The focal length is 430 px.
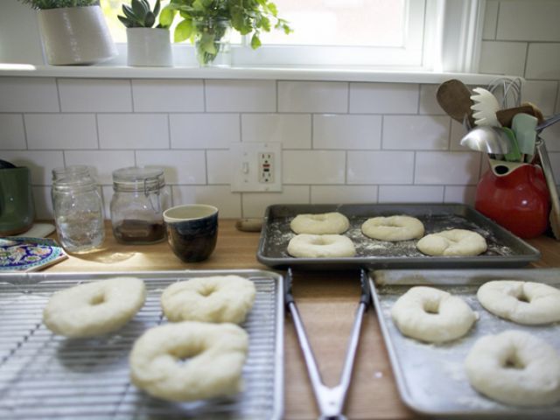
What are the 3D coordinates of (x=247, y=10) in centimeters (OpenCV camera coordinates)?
(-8, -46, 98)

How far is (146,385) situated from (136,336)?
0.14m

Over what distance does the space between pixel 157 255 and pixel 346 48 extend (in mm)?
735

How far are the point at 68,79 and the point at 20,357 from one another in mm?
705

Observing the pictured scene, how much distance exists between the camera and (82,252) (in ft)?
3.02

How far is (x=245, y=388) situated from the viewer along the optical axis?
1.64ft

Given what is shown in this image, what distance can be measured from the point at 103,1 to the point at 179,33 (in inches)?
11.3

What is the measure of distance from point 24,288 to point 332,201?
72 centimetres

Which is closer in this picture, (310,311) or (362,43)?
(310,311)

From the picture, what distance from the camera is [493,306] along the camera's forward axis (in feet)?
2.20

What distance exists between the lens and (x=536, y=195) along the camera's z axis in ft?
3.10

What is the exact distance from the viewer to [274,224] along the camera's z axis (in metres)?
1.05

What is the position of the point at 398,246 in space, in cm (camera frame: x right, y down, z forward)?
(25, 8, 92)

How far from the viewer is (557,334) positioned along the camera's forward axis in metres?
0.63

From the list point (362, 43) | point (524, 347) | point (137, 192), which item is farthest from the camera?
point (362, 43)

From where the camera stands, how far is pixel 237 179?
3.62 ft

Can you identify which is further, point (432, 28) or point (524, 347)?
point (432, 28)

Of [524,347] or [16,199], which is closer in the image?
[524,347]

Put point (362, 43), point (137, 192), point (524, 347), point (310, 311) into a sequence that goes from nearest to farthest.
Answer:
point (524, 347) < point (310, 311) < point (137, 192) < point (362, 43)

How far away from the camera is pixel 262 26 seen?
1022 millimetres

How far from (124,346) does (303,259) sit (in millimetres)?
337

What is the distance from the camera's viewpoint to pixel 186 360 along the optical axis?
0.57m

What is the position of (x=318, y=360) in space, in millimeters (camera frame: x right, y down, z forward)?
(51, 201, 571)
